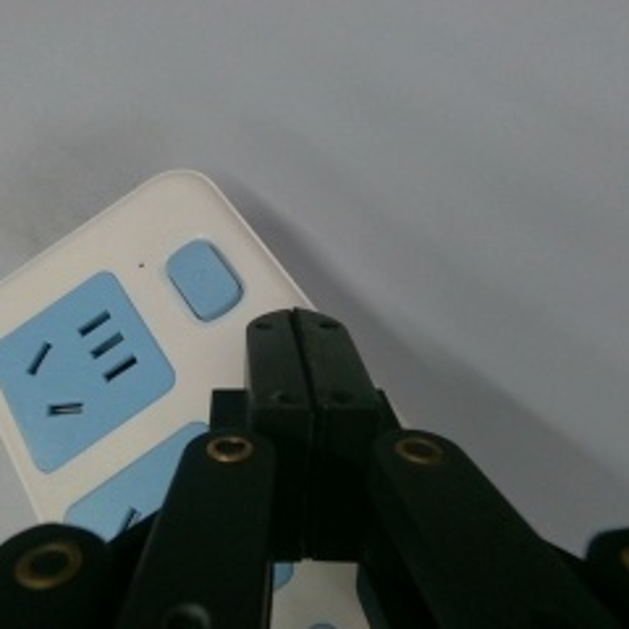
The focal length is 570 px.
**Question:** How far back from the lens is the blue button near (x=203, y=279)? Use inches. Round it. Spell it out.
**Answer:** Five inches

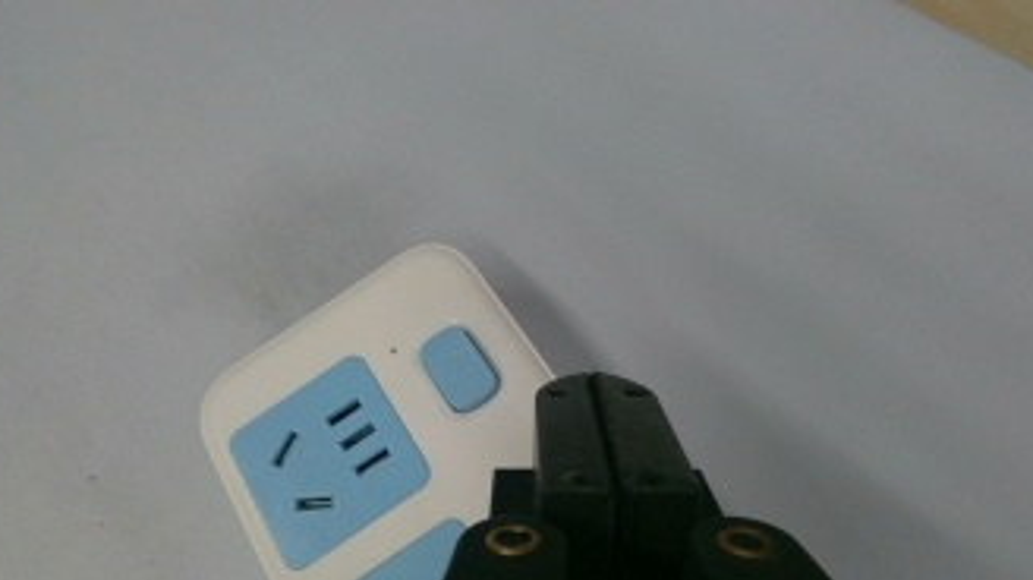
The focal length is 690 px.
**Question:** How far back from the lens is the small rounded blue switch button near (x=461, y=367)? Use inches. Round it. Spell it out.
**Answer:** Six inches

